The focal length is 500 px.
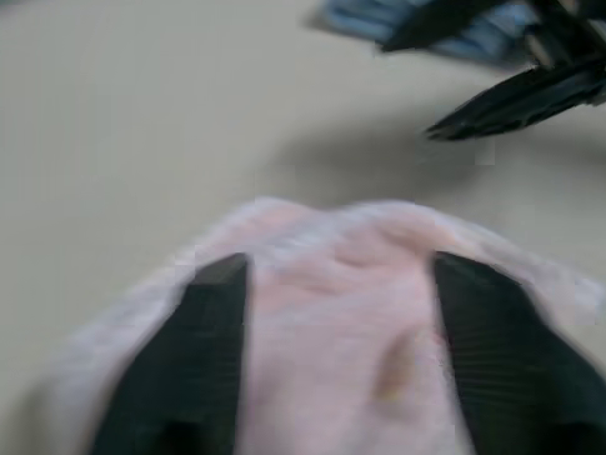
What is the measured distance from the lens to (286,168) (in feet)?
0.916

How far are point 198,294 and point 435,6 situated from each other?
0.205 m

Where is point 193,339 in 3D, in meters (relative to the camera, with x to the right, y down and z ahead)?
(-0.016, 0.016, 0.070)

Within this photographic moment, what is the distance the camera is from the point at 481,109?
0.727 ft

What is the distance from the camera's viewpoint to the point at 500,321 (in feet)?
0.247

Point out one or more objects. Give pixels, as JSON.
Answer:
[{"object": "pink towel", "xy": [332, 350]}]

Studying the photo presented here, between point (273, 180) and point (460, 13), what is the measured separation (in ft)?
0.407

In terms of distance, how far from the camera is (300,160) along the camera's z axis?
0.932ft

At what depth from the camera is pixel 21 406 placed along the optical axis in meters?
0.175

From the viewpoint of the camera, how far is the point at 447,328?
0.093m

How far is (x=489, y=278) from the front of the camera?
3.39 inches

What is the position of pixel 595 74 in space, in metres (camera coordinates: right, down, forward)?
(0.132, -0.069, 0.221)

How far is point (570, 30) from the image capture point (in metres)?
0.228

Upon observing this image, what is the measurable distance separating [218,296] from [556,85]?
0.674 feet
